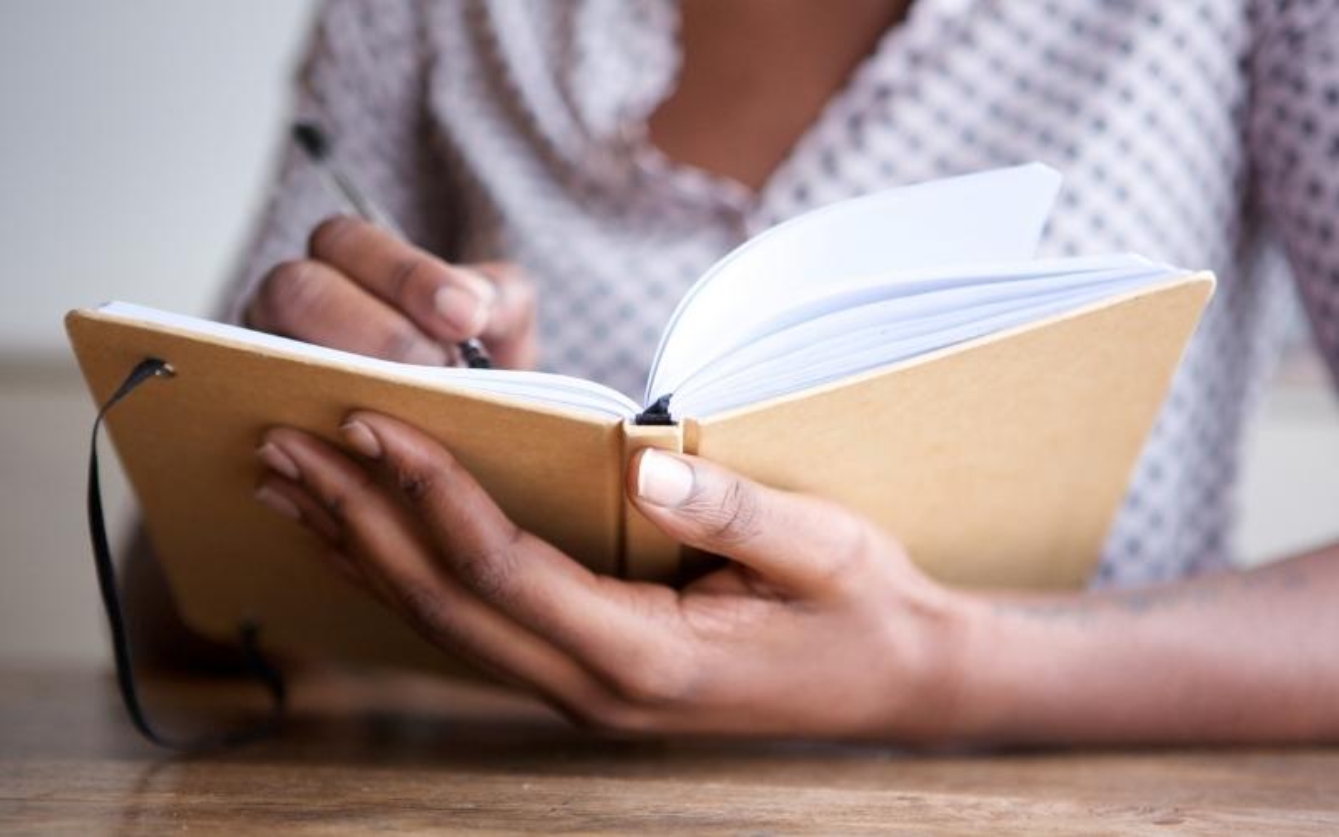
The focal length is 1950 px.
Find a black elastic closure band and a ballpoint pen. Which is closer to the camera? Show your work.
Black elastic closure band: at (119, 613), depth ~ 46.2 cm
Ballpoint pen: at (367, 210), depth ~ 59.7 cm
Compare the depths: 46.2 < 59.7
Answer: black elastic closure band
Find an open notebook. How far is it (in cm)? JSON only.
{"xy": [738, 382], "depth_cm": 44.2}
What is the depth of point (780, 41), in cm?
73.0
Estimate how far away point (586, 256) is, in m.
0.72
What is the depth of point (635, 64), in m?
0.75
